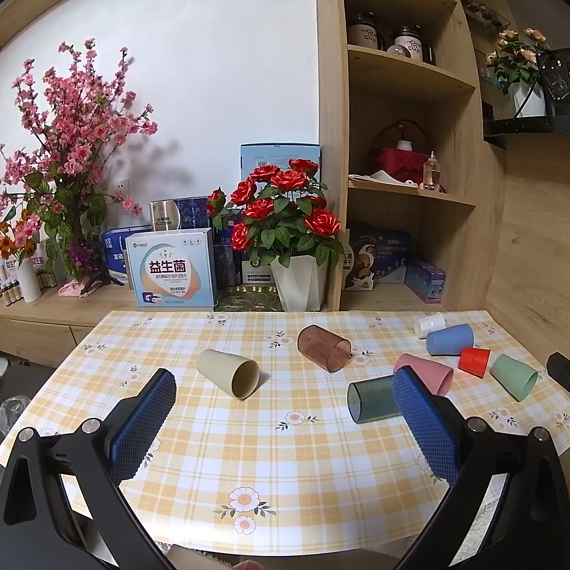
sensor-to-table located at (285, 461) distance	32.7 cm
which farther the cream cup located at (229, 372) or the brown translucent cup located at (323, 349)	The brown translucent cup
